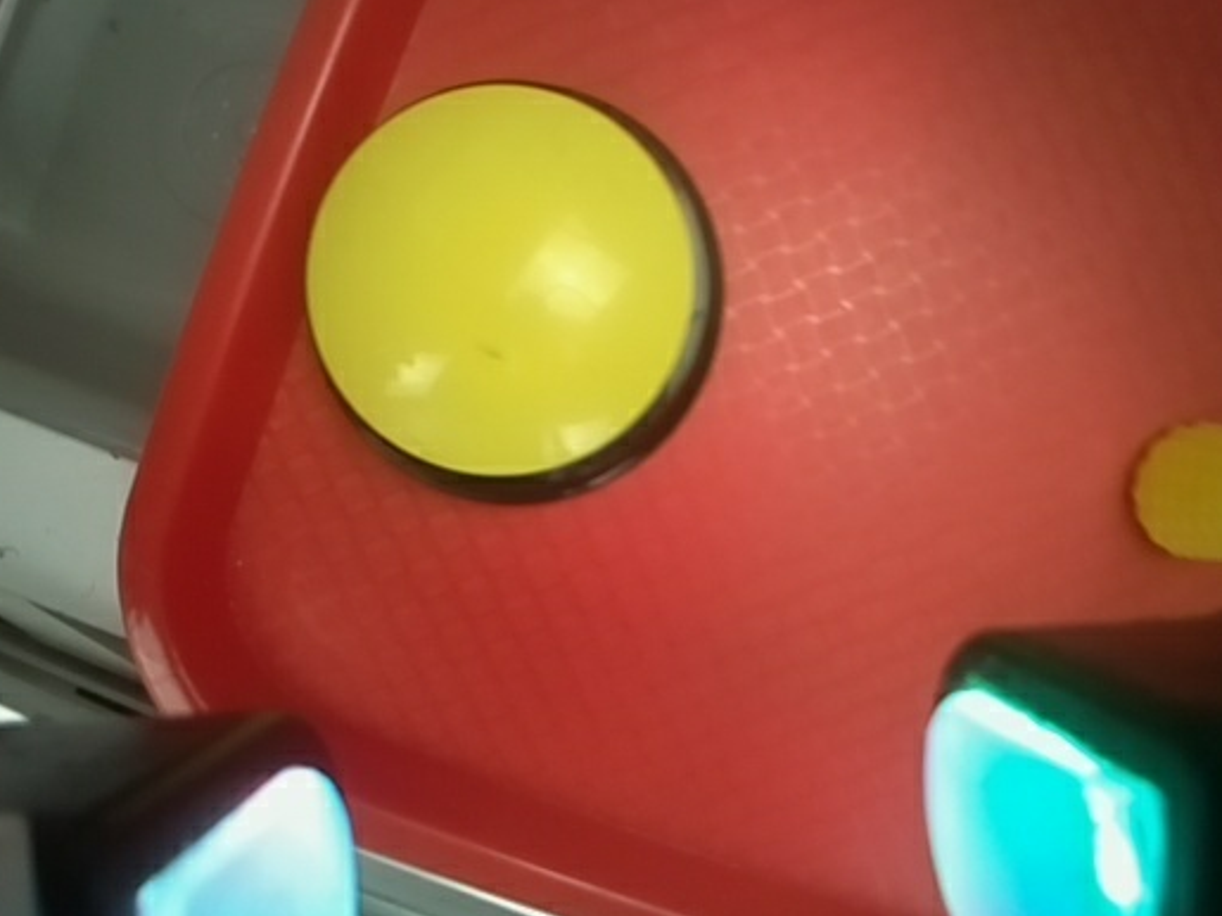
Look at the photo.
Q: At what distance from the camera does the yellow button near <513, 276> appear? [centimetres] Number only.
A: 13.3
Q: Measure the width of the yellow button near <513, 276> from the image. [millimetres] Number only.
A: 75
